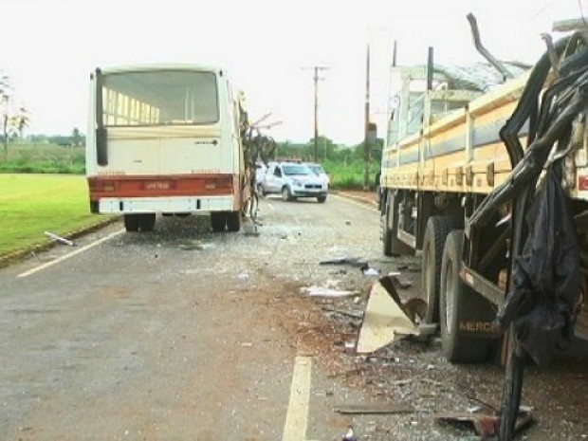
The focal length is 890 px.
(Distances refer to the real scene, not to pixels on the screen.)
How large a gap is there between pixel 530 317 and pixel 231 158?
1315 cm

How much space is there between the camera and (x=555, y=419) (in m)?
5.32

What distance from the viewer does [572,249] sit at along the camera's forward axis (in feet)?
13.3

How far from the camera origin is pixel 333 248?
1627 cm

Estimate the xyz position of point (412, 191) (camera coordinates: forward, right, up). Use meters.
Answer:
(11.30, 1.50, 0.37)

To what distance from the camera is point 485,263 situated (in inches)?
237

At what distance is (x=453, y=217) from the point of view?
26.7ft

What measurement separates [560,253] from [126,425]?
106 inches

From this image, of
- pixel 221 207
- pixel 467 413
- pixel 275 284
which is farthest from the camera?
pixel 221 207

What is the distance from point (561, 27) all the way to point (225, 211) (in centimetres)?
1330

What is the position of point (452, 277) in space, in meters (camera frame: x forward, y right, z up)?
(6.87, 1.22, -0.44)

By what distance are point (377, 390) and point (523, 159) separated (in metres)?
2.18

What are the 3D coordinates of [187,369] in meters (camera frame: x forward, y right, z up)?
(6.66, -0.80, -1.11)

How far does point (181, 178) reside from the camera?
667 inches

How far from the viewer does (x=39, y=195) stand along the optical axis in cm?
3694

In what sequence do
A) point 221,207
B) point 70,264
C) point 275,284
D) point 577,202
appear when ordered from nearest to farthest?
point 577,202 < point 275,284 < point 70,264 < point 221,207

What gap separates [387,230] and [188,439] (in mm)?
9663

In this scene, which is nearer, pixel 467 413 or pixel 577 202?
pixel 577 202

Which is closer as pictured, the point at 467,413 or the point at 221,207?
the point at 467,413

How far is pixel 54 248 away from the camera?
53.4 feet

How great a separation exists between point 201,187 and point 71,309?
25.4 ft

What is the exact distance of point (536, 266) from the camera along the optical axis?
4062 mm

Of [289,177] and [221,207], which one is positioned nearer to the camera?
[221,207]
